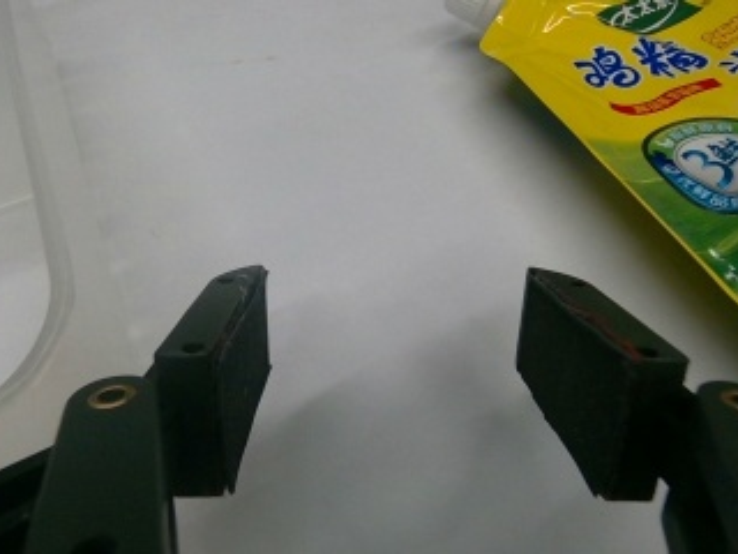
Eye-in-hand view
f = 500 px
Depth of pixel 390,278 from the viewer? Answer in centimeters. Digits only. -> 13.6
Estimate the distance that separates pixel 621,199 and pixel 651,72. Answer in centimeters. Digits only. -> 5.3
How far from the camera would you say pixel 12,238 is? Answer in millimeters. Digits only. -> 150
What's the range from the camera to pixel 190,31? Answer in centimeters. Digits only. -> 22.0
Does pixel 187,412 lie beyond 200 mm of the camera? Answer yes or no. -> no
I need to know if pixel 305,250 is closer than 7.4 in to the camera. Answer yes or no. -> yes
